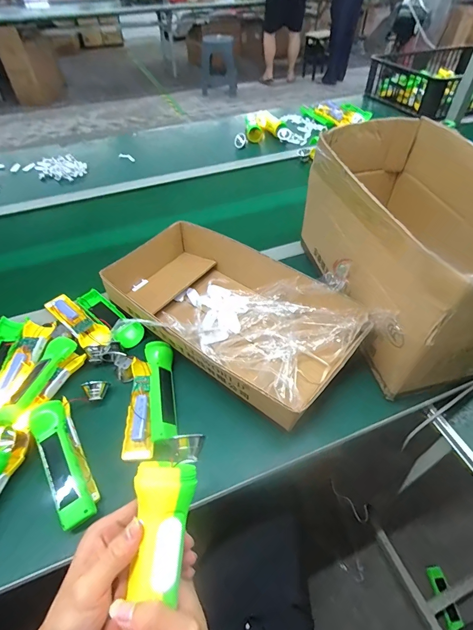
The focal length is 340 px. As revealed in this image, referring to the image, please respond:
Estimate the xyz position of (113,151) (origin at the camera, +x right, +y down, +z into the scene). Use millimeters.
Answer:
(-508, -678, 1420)

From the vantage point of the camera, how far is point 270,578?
516 mm

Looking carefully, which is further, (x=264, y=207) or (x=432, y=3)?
(x=432, y=3)

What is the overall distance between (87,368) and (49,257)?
1.222 ft

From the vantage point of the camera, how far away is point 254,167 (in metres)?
1.164

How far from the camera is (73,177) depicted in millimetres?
1090

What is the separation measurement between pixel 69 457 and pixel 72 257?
0.536m

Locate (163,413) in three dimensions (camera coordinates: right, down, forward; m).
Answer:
(-0.106, 0.143, 0.498)

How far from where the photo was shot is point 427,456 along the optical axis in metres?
0.683

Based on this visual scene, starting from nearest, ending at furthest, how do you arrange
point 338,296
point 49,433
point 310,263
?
point 49,433, point 338,296, point 310,263

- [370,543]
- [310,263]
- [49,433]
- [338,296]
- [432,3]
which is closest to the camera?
[49,433]

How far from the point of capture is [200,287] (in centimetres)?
71.9

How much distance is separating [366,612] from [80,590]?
1.090 metres

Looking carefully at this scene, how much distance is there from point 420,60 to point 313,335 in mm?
1902

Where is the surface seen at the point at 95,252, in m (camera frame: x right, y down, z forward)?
(-0.358, -0.158, 0.871)

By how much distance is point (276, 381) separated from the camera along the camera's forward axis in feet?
1.730

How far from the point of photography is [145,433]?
19.13 inches

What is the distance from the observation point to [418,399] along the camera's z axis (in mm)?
548

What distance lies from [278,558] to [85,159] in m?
1.402

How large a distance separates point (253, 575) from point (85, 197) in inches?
39.43

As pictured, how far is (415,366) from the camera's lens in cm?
46.6

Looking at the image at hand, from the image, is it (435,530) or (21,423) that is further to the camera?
(435,530)

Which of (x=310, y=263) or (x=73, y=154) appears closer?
(x=310, y=263)
